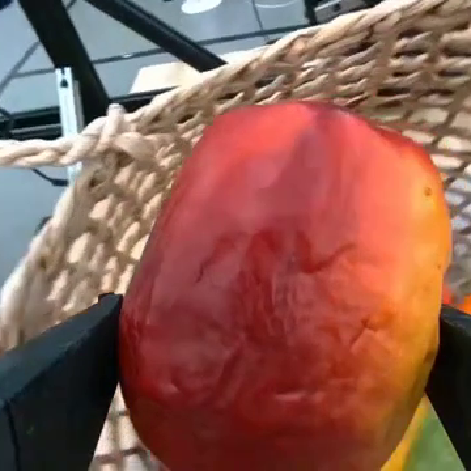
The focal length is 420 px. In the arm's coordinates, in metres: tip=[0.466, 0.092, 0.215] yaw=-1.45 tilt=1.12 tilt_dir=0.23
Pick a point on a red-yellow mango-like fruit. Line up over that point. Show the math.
Red-yellow mango-like fruit: pixel (293, 280)
Where the gripper would land: (272, 310)
Offset right in the picture ≈ 0.007 m
Offset up in the picture ≈ -0.014 m, ignoring height (the point only appears above the landing spot because of the viewpoint)
Picture right, in the arm's axes = (cos(yaw), sin(yaw)) = (cos(-1.45), sin(-1.45)) = (0.121, -0.993)
Picture up, in the arm's axes = (-sin(yaw), cos(yaw)) = (0.993, 0.121)
Move = offset right × picture right + offset up × picture up = 0.007 × (0.121, -0.993) + (-0.014) × (0.993, 0.121) = (-0.013, -0.009) m
Target = tip + move = (0.466, 0.092) + (-0.013, -0.009) = (0.453, 0.083) m
Length of the move = √((-0.013)² + (-0.009)²) = 0.016 m
Lined up already (within 0.02 m)? 0.016 < 0.02, so yes
